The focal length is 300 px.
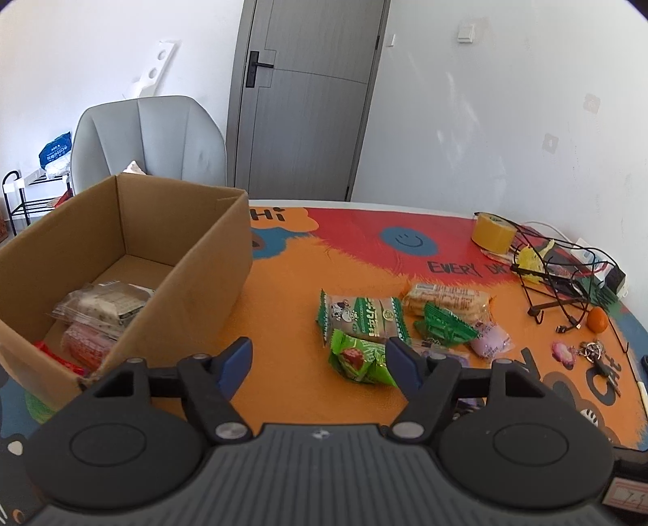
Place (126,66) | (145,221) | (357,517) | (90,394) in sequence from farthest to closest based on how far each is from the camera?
(126,66) > (145,221) > (90,394) > (357,517)

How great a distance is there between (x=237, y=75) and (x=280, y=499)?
6.140ft

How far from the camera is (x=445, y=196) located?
114.6 centimetres

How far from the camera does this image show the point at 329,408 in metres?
0.203

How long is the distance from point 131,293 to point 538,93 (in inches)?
43.02

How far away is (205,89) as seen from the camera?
1.423m

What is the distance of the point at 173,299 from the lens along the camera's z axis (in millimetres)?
143

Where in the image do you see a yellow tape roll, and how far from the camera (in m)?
(492, 233), 0.466 m

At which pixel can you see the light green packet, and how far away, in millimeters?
[359, 360], 214 millimeters

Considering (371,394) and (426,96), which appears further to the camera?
(426,96)

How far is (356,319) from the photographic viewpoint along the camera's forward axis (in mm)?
258

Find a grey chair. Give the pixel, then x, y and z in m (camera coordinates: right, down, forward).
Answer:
(150, 142), at (-0.486, -0.371, 0.711)

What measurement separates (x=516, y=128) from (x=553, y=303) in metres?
0.715

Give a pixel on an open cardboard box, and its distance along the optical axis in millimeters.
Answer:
(203,259), 173 millimeters

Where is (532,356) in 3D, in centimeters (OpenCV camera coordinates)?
(24.3, 9.8, 27.1)

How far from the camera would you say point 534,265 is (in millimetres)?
415

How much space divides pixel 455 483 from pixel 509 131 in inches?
42.58

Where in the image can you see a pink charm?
(563, 354)

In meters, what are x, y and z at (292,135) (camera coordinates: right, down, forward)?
(-0.168, -0.847, 1.742)

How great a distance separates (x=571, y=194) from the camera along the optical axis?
0.595m

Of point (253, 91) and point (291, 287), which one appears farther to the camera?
point (253, 91)

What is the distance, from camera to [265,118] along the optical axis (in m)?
1.634
